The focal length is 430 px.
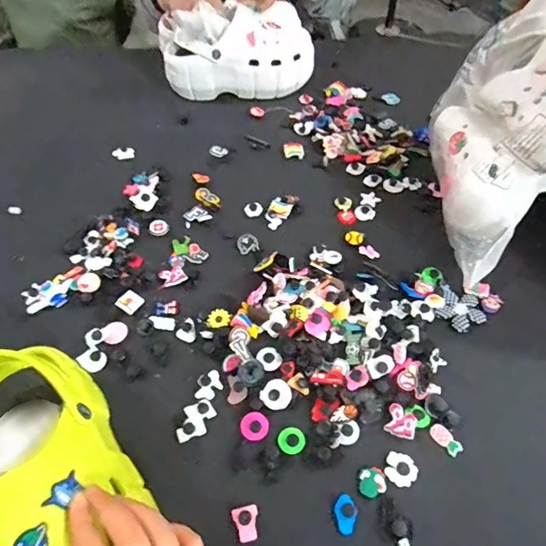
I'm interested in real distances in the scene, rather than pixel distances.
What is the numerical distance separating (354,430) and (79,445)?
9.39 inches

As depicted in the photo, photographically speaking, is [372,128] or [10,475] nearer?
[10,475]

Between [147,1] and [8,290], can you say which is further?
[147,1]

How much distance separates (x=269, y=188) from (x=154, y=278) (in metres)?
0.213

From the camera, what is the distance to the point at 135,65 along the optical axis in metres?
0.849

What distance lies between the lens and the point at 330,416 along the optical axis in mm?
416

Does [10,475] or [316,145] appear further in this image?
[316,145]

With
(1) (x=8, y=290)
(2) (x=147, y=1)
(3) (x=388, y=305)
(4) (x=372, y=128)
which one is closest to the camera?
(3) (x=388, y=305)

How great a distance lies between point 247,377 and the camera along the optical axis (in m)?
0.438

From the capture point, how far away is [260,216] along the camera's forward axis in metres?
0.591

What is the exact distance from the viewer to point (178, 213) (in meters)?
0.588

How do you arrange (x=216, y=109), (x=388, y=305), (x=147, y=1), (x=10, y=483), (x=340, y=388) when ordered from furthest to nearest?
(x=147, y=1)
(x=216, y=109)
(x=388, y=305)
(x=340, y=388)
(x=10, y=483)

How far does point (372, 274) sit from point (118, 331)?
29.9 centimetres

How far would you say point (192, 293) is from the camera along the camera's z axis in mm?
510

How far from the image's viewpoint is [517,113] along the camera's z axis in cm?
48.5

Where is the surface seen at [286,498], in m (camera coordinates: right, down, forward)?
(0.012, 0.197, 0.374)

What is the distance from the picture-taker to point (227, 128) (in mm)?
733

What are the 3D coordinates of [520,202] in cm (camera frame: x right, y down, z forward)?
(26.4, -7.6, 46.9)

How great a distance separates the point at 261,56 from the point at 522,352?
58.2cm

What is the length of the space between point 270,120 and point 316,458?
21.65 inches

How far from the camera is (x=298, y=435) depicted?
404 mm

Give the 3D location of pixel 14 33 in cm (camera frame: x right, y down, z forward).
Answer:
(-122.5, -113.6, 208.4)

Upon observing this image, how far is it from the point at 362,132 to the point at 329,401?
43.8cm
